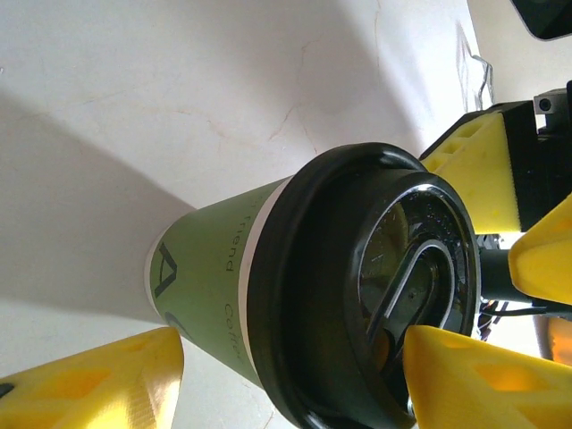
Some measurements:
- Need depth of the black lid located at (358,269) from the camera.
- 7.6 cm
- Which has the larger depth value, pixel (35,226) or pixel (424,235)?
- pixel (35,226)
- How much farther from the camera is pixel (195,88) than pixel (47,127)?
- 4.9 cm
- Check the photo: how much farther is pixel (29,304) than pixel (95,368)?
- 6.6 cm
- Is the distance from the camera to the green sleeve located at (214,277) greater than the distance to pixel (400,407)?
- yes
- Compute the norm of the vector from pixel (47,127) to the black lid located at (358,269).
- 14.4 cm
